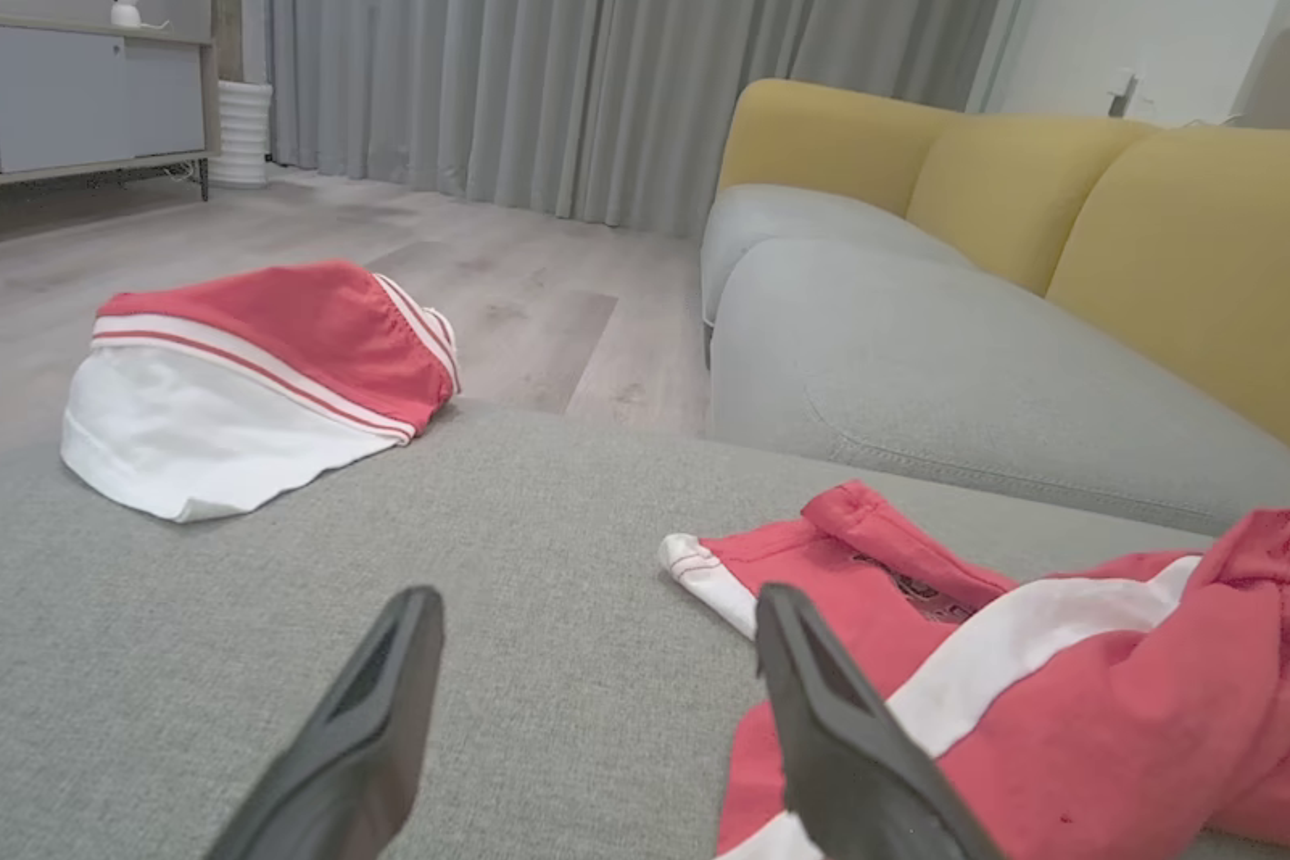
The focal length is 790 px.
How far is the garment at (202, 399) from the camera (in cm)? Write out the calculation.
True size: about 19.5 cm
Edges: (64, 424), (455, 355)
Apparent size = sqrt((455 - 64)^2 + (424 - 355)^2) = 397 px
Depth = focal length * true size / apparent size = 790 * 19.5 / 397 = 38.8 cm
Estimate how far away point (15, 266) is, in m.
1.751
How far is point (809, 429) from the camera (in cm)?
69.4
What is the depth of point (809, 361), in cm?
80.3
